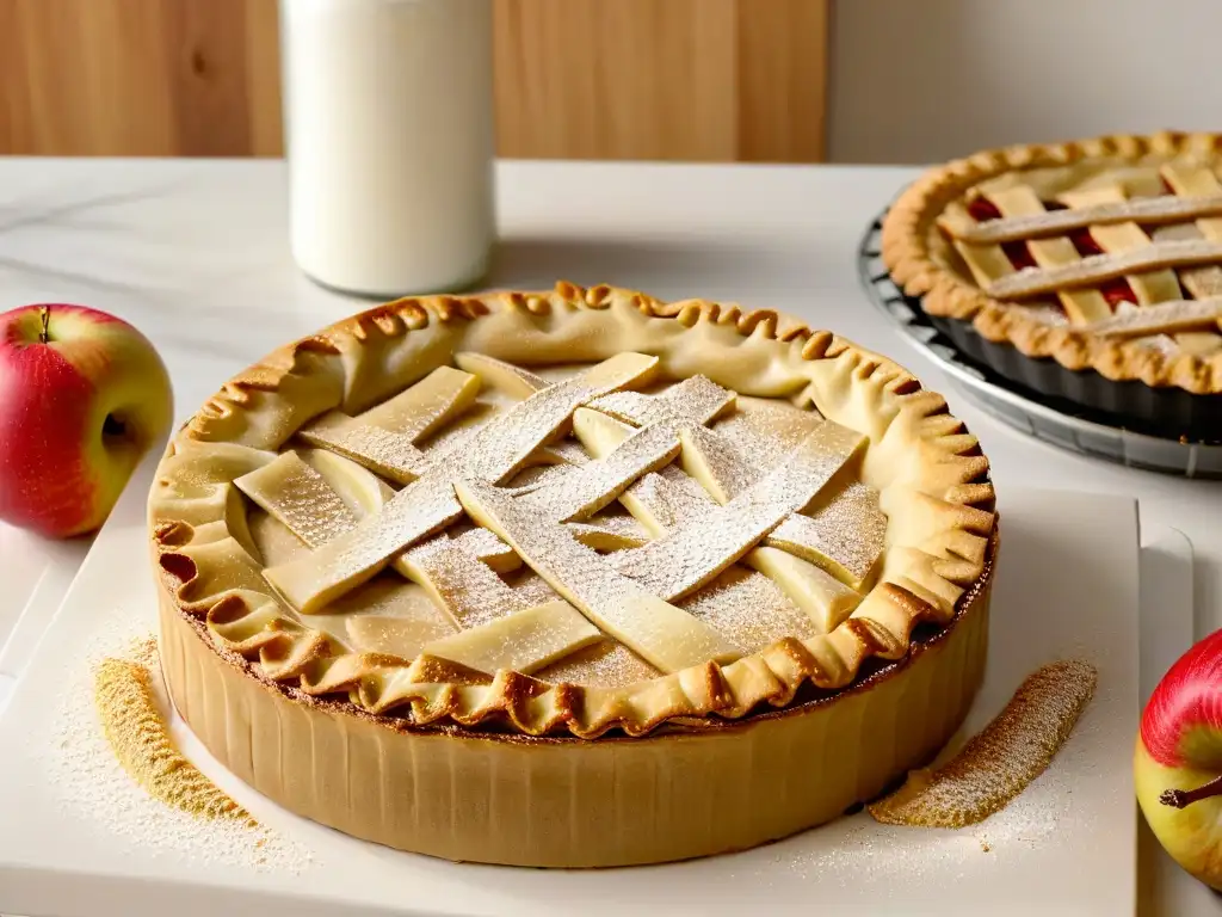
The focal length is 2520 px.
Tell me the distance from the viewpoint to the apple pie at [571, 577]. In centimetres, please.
It's roughly 73.2 cm from the lens.

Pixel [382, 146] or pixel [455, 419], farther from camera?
Pixel [382, 146], by depth.

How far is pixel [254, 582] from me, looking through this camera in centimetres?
72.8 cm.

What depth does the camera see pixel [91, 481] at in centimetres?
The depth is 84.2 cm.

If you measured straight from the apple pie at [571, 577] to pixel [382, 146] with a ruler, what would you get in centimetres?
Straight line: 29.5 cm.

